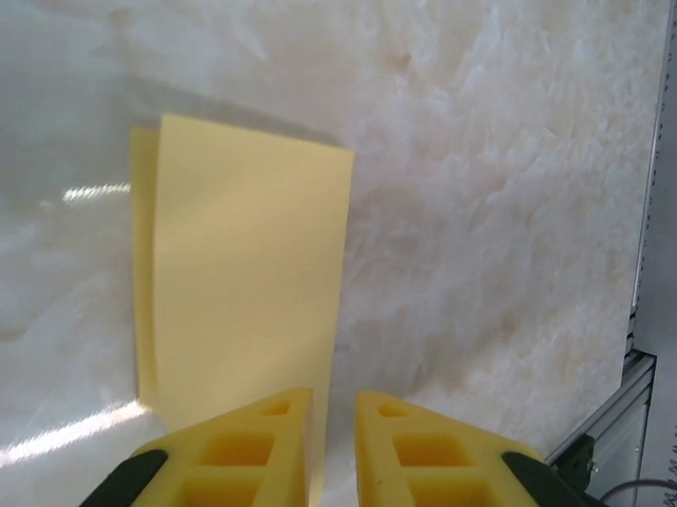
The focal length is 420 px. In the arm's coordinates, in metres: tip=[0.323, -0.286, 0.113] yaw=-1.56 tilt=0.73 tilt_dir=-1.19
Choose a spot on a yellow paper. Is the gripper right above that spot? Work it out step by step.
Yellow paper: pixel (252, 203)
Going straight down, the gripper lands at: (181, 303)
Offset right in the picture ≈ 0.032 m
Offset up in the picture ≈ 0.039 m
Picture right, in the arm's axes = (cos(yaw), sin(yaw)) = (cos(-1.56), sin(-1.56)) = (0.011, -1.000)
Picture up, in the arm's axes = (-sin(yaw), cos(yaw)) = (1.000, 0.011)
Move = offset right × picture right + offset up × picture up = 0.032 × (0.011, -1.000) + 0.039 × (1.000, 0.011) = (0.039, -0.032) m
Target = tip + move = (0.323, -0.286) + (0.039, -0.032) = (0.362, -0.318) m
Distance to move = √(0.039² + (-0.032)²) = 0.050 m
Lined up (within 0.02 m)? 0.050 ≥ 0.02, so no
